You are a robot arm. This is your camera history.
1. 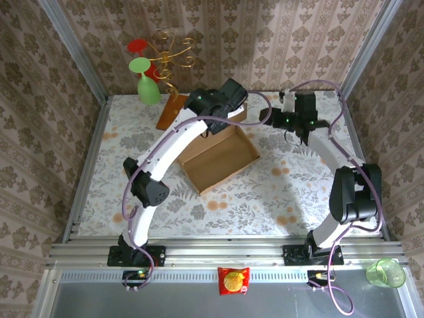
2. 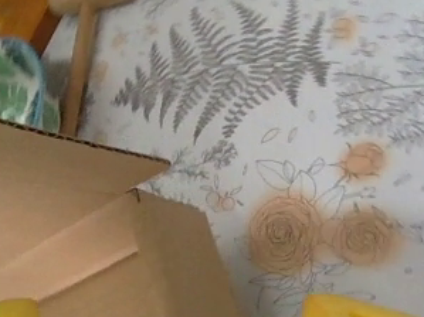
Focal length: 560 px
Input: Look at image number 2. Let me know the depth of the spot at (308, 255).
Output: 11.6 inches
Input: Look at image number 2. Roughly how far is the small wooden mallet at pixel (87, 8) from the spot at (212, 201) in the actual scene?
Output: 7.5 inches
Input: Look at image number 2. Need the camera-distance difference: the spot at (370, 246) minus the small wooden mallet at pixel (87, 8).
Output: -5.4 inches
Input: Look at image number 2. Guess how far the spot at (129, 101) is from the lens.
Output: 15.3 inches
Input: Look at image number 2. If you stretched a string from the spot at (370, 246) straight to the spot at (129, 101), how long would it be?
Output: 7.5 inches
